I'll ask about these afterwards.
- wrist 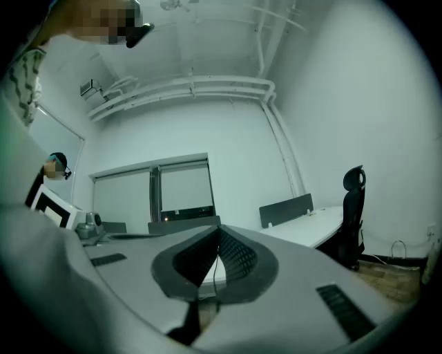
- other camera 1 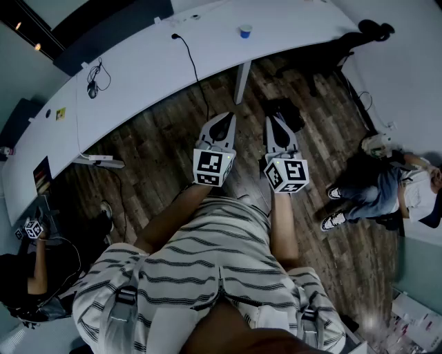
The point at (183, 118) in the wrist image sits 1486 millimetres from the camera.
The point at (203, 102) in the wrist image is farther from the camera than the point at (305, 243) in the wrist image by 1117 millimetres.
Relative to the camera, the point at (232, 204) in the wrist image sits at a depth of 1174 millimetres.
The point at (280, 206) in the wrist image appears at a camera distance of 1069 millimetres.
